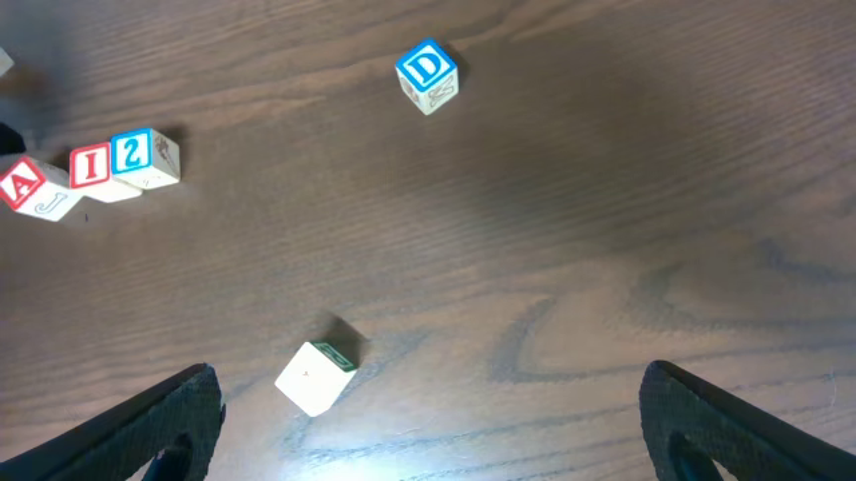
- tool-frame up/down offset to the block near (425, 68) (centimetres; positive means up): 5.5
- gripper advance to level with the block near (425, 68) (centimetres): 22.4
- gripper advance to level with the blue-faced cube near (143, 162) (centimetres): 20.6
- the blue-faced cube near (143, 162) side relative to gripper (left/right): left
